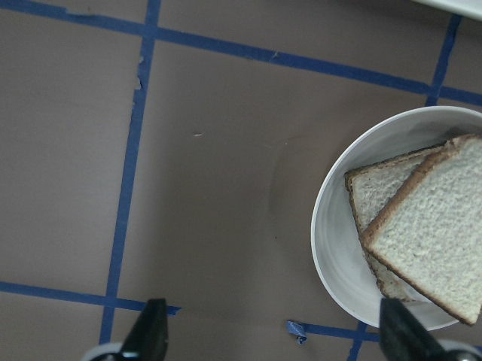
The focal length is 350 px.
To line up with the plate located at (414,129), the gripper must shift right.
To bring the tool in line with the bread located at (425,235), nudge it right.
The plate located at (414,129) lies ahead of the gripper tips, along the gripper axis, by 13.7 cm.
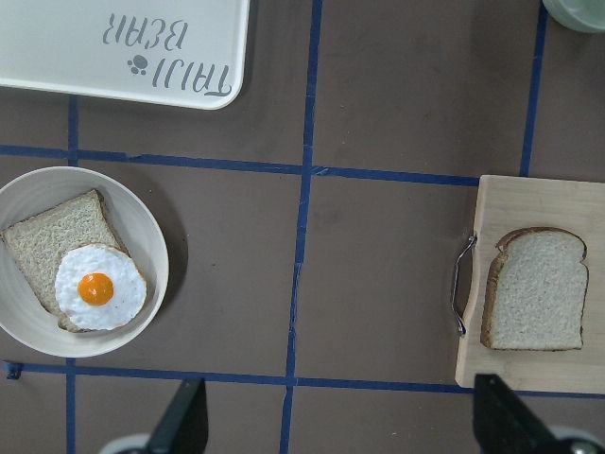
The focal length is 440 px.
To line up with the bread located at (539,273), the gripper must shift right.
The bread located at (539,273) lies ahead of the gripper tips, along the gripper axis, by 30.9 cm.
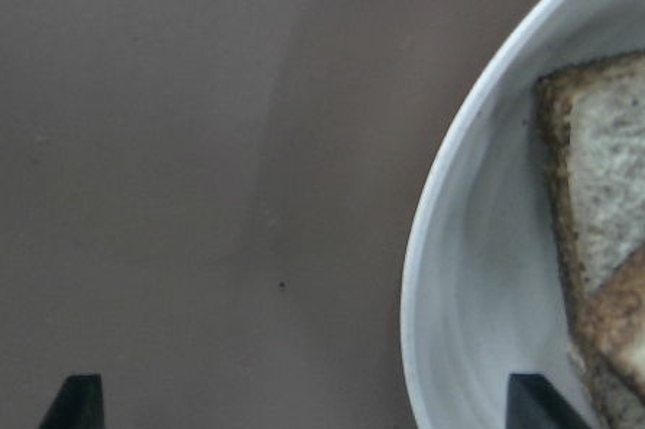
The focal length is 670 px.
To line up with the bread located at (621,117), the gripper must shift right.
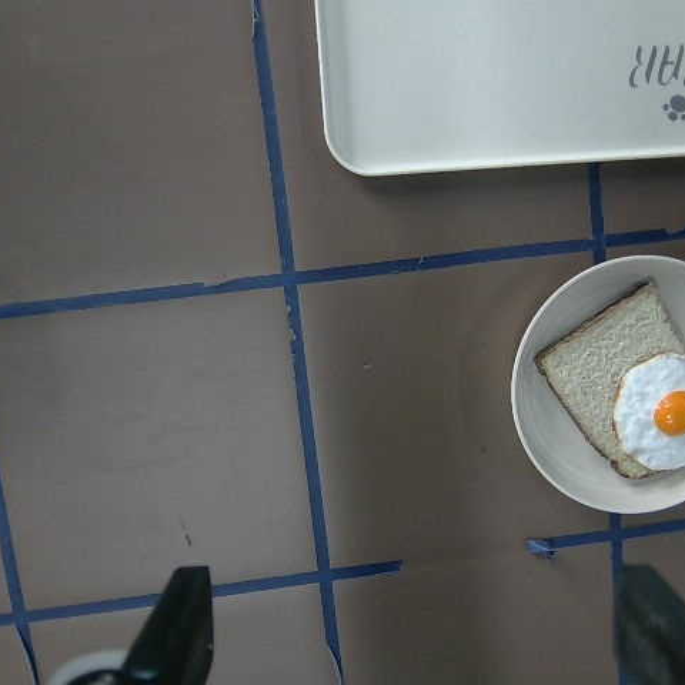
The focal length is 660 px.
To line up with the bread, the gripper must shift right.
